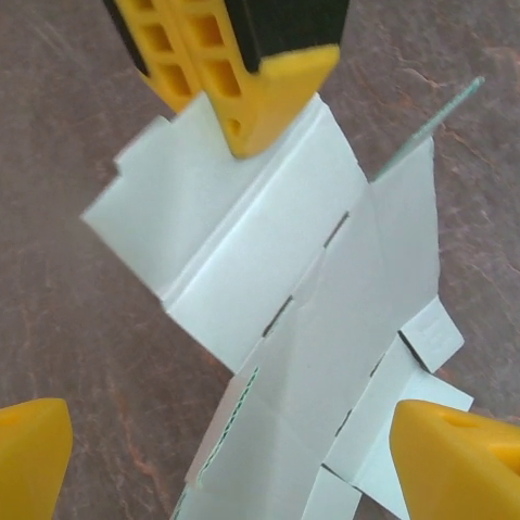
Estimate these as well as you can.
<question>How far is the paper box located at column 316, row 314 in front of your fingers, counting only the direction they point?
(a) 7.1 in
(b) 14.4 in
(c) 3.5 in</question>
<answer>c</answer>
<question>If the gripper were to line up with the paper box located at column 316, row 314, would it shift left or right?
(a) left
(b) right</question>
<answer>b</answer>
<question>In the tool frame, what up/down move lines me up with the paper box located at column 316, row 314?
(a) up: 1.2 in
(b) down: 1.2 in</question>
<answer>b</answer>
